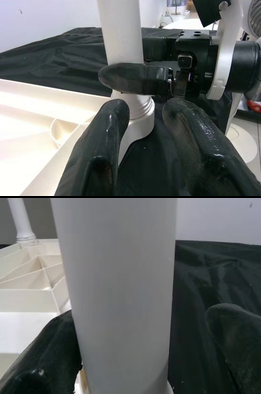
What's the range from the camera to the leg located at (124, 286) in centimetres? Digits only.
5.7
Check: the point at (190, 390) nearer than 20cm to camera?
Yep.
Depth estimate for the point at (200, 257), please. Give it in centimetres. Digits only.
44.1
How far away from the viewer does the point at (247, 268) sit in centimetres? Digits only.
37.6
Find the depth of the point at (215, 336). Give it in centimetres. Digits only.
8.8
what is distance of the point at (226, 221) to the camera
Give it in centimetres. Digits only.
50.1
